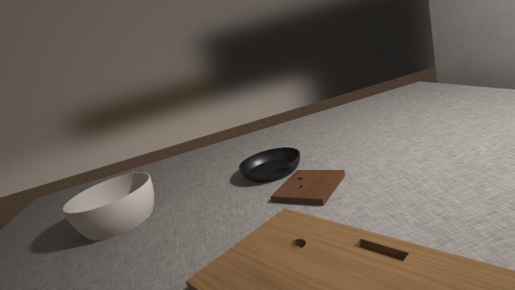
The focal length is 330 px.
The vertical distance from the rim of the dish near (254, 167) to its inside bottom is 1.7 cm.
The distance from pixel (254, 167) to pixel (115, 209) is 21.6 cm.
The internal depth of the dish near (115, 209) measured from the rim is 4.4 cm.
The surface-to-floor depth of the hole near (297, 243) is 0.6 cm.
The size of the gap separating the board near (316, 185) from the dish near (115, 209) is 17.3 cm.
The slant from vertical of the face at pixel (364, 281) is 90 degrees.
